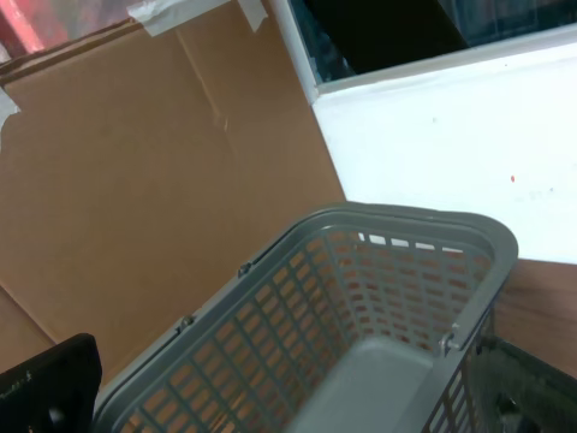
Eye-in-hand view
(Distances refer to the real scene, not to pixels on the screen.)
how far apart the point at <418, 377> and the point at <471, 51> Close to 498 mm.
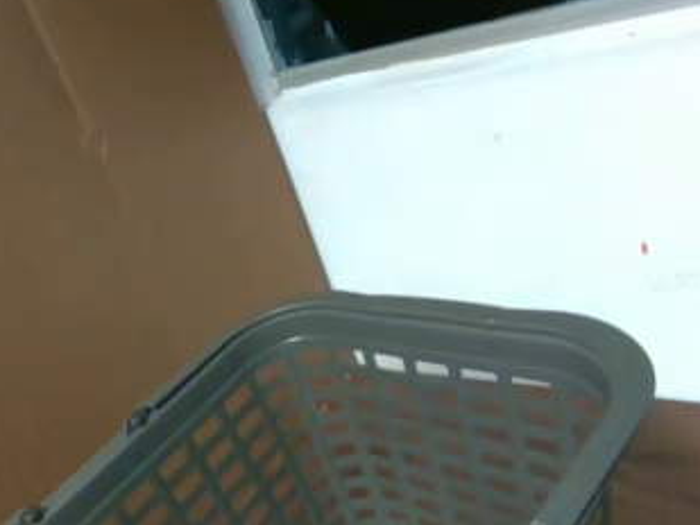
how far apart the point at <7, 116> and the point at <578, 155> Close to 479 mm.
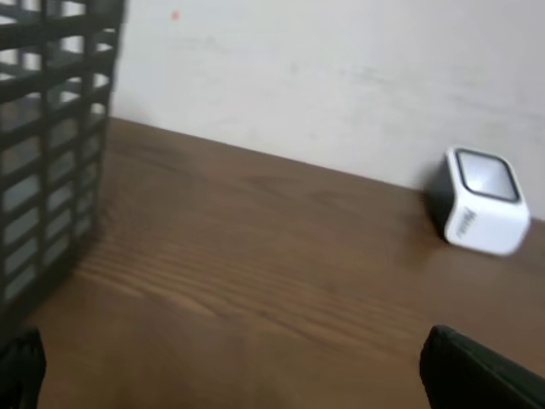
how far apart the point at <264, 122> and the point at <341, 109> Close to 114 mm.
